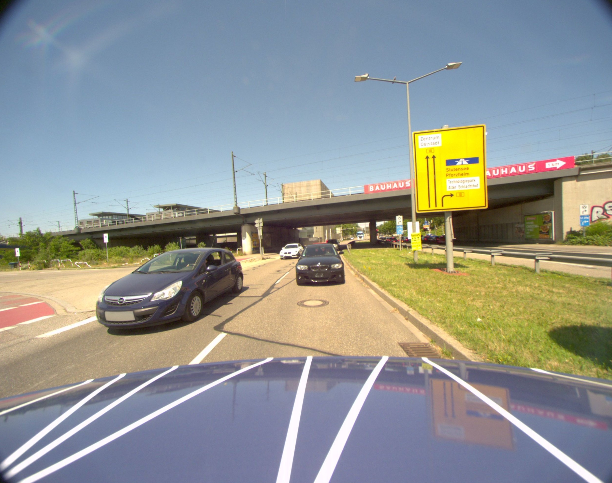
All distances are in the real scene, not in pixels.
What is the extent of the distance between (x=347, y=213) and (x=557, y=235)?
20.2m

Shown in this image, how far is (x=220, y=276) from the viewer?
575 cm

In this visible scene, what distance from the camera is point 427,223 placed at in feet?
232

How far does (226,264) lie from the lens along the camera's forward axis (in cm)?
662

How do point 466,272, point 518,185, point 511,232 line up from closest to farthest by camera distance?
point 466,272 < point 518,185 < point 511,232

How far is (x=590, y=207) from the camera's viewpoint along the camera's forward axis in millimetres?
19104

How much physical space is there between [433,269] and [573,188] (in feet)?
69.6

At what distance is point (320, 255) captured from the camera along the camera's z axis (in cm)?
1078

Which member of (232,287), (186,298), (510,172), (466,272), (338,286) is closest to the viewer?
(186,298)

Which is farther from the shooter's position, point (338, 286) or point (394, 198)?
point (394, 198)

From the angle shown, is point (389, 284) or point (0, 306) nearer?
point (389, 284)

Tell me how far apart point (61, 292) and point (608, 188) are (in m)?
38.2

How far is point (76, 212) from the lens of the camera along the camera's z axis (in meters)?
49.1

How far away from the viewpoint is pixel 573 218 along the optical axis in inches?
767

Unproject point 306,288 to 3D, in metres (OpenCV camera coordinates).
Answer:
(0.03, 1.65, 7.81)

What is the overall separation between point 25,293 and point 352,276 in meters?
15.1

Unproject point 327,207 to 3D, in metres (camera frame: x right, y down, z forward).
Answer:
(2.95, -4.52, 30.25)

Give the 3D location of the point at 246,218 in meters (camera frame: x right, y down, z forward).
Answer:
(-9.39, -3.56, 35.53)

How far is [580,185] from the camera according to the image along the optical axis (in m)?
19.3

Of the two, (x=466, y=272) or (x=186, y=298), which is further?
(x=466, y=272)

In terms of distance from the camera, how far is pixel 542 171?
2008cm

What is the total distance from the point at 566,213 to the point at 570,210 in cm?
36

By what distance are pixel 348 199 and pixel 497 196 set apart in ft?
50.5
